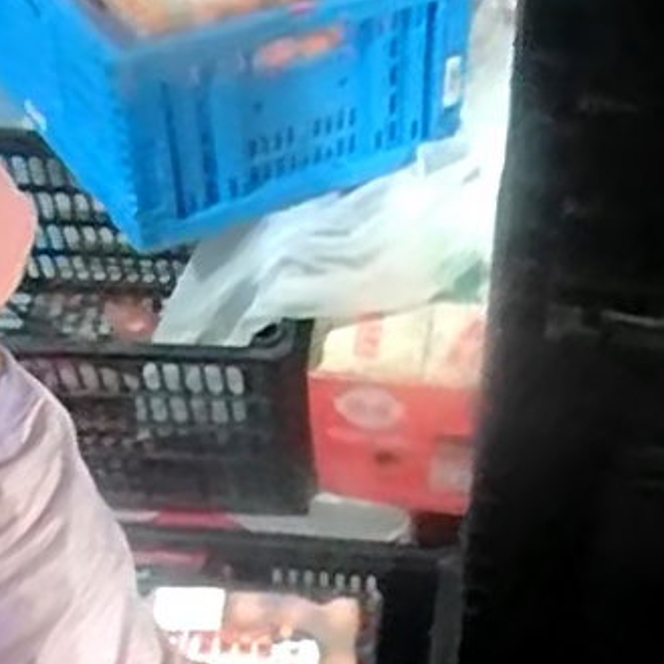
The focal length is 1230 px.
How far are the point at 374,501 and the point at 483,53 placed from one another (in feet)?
1.67

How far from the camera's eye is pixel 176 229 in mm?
1220

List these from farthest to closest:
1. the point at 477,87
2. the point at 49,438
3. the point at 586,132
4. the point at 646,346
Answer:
the point at 477,87, the point at 49,438, the point at 646,346, the point at 586,132

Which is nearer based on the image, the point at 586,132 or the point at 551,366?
the point at 586,132

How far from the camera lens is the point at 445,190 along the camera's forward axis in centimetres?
130.3

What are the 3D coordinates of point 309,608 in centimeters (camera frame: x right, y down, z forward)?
(-2.0, 24.7, 109.5)

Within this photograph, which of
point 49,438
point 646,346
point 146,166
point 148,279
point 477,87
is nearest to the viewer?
point 646,346

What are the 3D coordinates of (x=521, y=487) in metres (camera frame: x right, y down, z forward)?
(0.066, 0.054, 0.427)

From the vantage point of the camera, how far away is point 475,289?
4.102ft

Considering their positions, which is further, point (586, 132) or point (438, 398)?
point (438, 398)

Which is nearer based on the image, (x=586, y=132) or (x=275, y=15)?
(x=586, y=132)

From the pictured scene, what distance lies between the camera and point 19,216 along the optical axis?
35.6 cm

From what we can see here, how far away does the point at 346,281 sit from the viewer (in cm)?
122.3

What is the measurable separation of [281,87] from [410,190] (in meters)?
0.18

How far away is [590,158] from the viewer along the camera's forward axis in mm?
325

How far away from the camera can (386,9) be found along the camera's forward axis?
1.23 m

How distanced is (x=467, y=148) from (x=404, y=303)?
0.685 feet

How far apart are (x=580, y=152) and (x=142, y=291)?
125.7cm

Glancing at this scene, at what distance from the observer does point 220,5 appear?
122.0 centimetres

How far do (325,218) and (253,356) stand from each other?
0.558ft

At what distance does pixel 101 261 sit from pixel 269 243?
383 mm

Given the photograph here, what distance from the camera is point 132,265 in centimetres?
154.1

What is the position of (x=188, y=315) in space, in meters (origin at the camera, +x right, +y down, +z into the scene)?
(-0.149, -0.016, 1.297)
